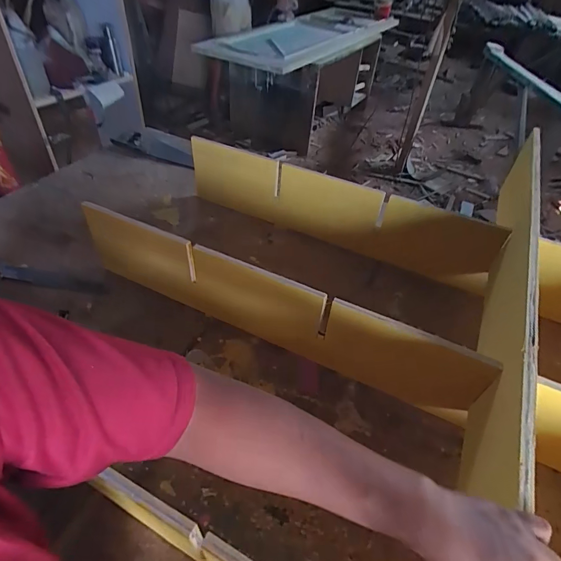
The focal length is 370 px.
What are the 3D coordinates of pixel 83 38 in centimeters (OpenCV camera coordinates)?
(-118.6, -145.7, 222.5)

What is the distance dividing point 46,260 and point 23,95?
1.359m

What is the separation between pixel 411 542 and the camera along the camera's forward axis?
12.65 inches

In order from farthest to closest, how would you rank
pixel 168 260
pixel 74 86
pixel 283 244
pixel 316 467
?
1. pixel 74 86
2. pixel 283 244
3. pixel 168 260
4. pixel 316 467

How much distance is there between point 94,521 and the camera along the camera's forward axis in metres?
0.564

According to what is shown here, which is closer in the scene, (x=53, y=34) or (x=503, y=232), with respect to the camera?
(x=503, y=232)

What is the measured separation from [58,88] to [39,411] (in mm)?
2236

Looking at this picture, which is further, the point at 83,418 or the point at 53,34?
the point at 53,34

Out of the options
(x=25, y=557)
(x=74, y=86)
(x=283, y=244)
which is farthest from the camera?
(x=74, y=86)

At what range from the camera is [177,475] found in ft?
2.029

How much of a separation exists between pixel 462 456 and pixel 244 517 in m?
0.395

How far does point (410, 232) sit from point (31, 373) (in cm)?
87.0

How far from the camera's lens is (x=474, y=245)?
891 millimetres

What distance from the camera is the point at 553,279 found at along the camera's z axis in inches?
33.31

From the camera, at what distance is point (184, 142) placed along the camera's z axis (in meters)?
1.541

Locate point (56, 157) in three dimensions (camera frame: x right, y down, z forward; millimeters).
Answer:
(-1203, -660, 1987)

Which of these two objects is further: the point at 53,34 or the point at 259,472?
the point at 53,34

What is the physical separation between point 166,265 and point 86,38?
2195 millimetres

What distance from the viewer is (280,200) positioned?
1.146 metres

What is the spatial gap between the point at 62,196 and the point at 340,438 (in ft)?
3.549

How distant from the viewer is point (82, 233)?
3.289ft

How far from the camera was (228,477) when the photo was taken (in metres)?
0.353

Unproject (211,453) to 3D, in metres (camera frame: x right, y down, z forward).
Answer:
(-0.064, 0.160, 0.343)
